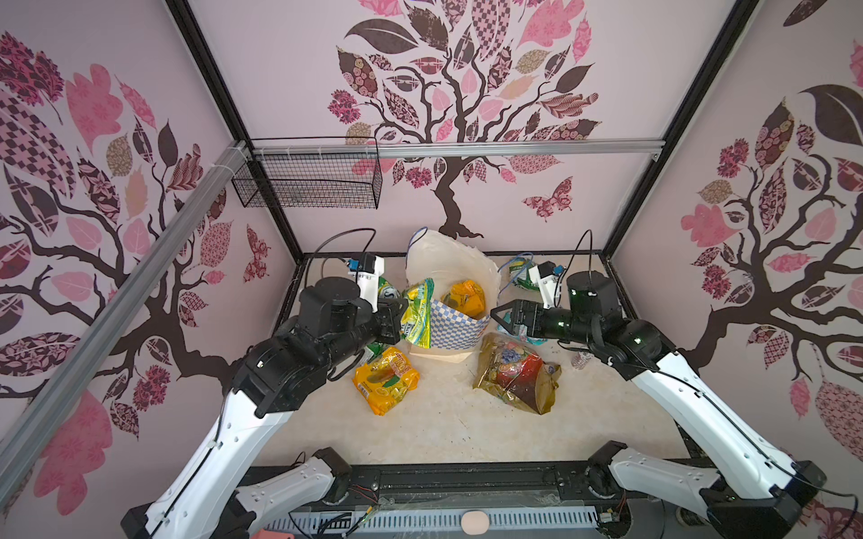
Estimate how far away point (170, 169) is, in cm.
68.3
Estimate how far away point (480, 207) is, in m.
1.14
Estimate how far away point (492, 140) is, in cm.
94.9
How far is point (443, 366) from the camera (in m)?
0.95
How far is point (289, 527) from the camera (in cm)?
71.8
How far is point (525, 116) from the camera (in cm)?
89.6
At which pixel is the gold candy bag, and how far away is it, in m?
(508, 368), 0.877 m
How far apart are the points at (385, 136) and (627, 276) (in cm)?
95.8
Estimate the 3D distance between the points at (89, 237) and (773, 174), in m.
1.25
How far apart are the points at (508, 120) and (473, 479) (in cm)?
93.5
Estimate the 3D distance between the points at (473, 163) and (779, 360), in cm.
85.6
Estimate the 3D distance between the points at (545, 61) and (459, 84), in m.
0.21
